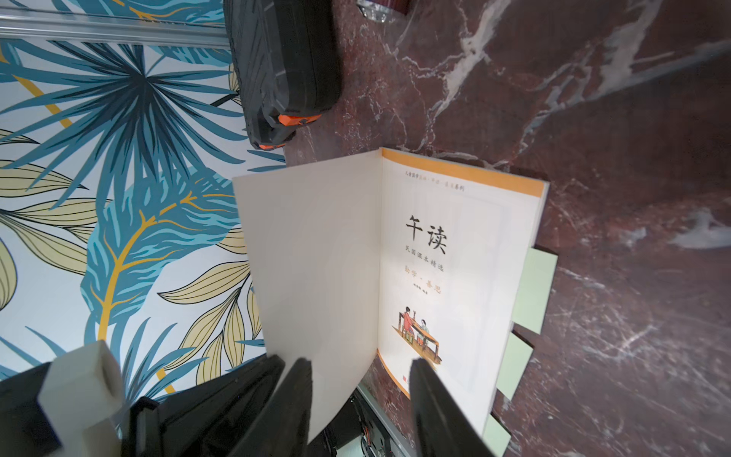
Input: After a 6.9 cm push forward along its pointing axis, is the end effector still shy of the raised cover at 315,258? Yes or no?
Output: yes
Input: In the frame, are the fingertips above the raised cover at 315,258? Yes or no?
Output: No.
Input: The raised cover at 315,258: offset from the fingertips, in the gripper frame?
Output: Move 0.039 m to the left, 0.033 m down and 0.120 m forward.
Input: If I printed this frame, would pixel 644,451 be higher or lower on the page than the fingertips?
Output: In the frame, pixel 644,451 appears lower than the fingertips.
